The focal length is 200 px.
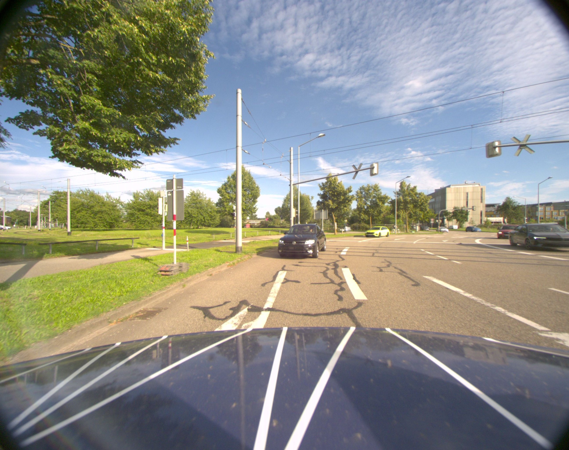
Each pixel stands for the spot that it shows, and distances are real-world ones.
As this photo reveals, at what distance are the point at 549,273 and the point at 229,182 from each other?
26181 mm

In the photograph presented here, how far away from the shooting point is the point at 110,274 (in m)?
6.68

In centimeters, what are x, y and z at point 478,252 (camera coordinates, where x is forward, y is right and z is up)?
(1127, 1090, -142)

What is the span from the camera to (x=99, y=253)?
1145cm

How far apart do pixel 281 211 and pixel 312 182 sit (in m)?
20.1

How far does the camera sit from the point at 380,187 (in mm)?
35224

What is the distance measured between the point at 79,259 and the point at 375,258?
14407 millimetres

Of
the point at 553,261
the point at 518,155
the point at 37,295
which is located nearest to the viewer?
the point at 37,295

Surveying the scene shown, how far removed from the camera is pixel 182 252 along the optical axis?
12.4 metres

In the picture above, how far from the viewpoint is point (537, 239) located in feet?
35.8

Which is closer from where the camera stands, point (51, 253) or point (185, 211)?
point (51, 253)

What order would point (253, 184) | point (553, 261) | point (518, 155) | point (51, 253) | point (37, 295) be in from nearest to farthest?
point (37, 295) < point (553, 261) < point (51, 253) < point (518, 155) < point (253, 184)

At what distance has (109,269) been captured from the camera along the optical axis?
7615mm

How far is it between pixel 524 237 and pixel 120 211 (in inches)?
2330

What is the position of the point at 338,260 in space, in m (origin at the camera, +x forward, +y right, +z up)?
(9.37, 2.47, -1.56)

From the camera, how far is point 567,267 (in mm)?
7183

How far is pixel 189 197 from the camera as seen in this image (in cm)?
4715

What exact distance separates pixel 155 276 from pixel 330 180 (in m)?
26.2

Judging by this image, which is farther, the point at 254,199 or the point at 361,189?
the point at 361,189

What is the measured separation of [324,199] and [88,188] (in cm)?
4608

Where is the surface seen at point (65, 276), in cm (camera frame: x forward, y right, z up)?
(650, -715, -160)

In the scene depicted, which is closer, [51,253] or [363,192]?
[51,253]

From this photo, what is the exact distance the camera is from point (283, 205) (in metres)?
33.8
